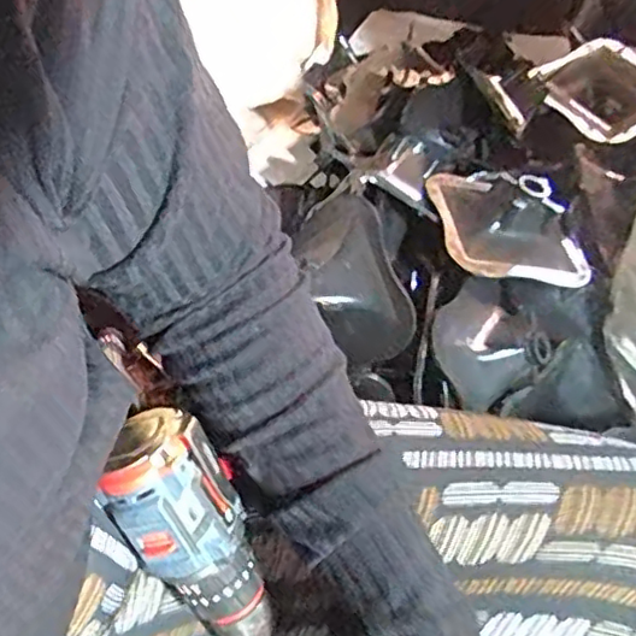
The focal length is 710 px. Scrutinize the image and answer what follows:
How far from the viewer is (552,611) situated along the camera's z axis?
40.3 cm

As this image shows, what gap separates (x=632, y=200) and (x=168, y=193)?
0.90 m

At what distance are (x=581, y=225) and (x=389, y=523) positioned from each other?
0.80 metres

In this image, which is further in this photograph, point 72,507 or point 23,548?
point 72,507

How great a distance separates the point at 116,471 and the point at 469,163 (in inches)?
33.58

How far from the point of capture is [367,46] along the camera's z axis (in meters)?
1.54

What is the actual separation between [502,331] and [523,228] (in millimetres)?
137

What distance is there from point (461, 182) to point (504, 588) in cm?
66.0

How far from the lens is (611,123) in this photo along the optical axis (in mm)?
1170

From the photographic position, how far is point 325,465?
35.1cm

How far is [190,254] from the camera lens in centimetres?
31.6

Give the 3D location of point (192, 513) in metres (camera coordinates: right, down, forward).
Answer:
(-0.066, 0.102, 0.355)

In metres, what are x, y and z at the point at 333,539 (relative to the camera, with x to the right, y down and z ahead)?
(0.006, 0.107, 0.339)

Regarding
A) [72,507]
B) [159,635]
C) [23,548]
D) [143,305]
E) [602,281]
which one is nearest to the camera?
[23,548]

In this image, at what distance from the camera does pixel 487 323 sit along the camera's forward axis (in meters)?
0.86

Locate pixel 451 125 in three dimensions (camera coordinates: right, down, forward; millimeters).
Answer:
(186, -277, 1103)

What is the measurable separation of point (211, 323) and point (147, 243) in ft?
0.34

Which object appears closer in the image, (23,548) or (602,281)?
(23,548)

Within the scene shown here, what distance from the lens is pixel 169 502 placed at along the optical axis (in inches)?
13.62

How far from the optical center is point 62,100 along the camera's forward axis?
189 millimetres

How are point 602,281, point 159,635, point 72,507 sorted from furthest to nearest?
point 602,281 → point 159,635 → point 72,507

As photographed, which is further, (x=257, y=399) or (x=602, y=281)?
(x=602, y=281)

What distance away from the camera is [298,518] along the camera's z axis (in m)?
0.35
